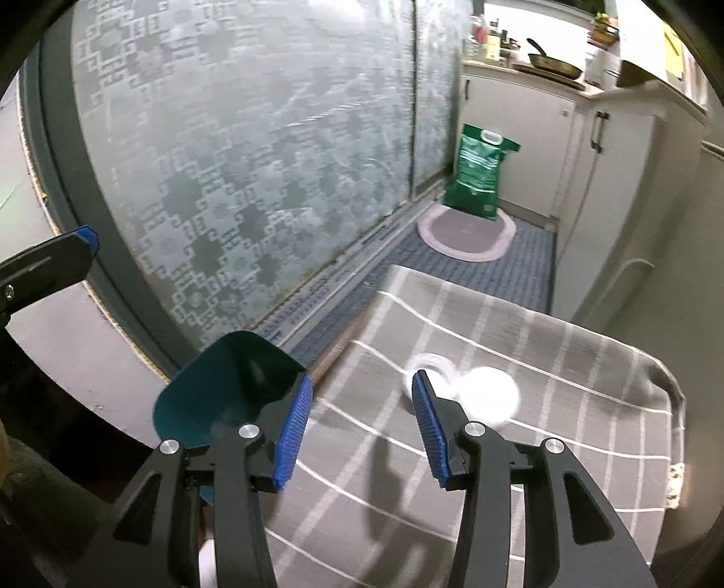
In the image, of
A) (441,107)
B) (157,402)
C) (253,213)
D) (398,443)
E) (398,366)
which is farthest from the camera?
(441,107)

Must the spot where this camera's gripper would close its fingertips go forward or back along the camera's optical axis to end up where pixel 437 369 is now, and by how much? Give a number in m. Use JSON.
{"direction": "forward", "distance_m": 0.035}

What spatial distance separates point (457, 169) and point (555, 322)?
1.20 metres

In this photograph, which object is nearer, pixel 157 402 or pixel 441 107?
pixel 157 402

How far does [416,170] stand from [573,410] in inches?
39.58

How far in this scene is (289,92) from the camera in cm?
39.1

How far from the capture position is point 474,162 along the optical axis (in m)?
1.05

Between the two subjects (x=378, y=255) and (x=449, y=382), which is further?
(x=378, y=255)

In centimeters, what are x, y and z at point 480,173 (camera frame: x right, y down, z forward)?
(53.4, -58.8, 106.3)

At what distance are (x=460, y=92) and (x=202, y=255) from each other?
1.25 meters

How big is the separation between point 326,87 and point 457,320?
1.810ft

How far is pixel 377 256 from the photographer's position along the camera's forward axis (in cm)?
92.6

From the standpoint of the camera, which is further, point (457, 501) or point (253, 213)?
point (253, 213)

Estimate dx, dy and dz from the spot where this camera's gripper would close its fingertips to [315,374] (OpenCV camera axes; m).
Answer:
(-0.028, 0.004, 0.030)

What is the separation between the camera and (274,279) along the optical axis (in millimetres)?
598

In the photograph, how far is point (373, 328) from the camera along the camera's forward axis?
17.1cm

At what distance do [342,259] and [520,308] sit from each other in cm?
64.6

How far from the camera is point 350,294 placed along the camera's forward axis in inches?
33.51

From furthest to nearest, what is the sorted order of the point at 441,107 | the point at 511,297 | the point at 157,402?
1. the point at 441,107
2. the point at 511,297
3. the point at 157,402

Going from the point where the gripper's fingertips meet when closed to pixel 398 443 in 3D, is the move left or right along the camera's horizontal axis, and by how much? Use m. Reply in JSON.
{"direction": "right", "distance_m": 0.020}

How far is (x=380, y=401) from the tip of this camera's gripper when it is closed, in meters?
0.03

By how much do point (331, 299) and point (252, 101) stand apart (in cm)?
56.6

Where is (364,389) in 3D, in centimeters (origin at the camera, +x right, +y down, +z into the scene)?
(0.2, 4.8, 15.5)

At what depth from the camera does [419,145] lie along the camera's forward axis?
36.87 inches

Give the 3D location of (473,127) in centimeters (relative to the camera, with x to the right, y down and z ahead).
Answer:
(51.1, -81.1, 100.3)

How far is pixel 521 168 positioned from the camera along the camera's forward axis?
101.6 centimetres

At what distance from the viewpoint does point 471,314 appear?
0.598 ft
